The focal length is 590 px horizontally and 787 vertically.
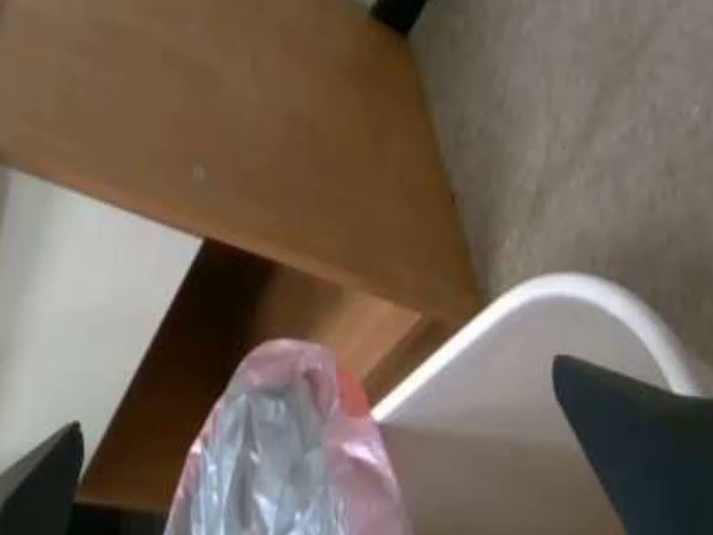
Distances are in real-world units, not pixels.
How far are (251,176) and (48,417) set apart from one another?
0.864 feet

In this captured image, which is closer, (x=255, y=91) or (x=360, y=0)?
(x=255, y=91)

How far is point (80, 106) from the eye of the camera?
0.374 metres

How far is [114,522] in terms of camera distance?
711 mm

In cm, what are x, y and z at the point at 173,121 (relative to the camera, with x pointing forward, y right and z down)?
(42.3, -13.5, -8.1)

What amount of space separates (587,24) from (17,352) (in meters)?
0.520

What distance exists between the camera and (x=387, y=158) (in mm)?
582

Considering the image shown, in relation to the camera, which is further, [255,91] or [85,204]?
[255,91]

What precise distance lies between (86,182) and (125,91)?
0.075m

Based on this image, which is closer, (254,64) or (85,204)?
(85,204)

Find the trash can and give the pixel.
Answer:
[544, 352]

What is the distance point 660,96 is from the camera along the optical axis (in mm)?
481

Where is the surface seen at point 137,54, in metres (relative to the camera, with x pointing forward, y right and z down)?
(0.431, -0.165, -0.120)

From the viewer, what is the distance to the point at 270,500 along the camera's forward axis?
241 mm

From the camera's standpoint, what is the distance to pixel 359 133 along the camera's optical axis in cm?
57.2

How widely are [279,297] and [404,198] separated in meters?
0.235

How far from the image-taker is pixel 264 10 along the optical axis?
0.569 m

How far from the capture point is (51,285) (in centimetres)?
40.1
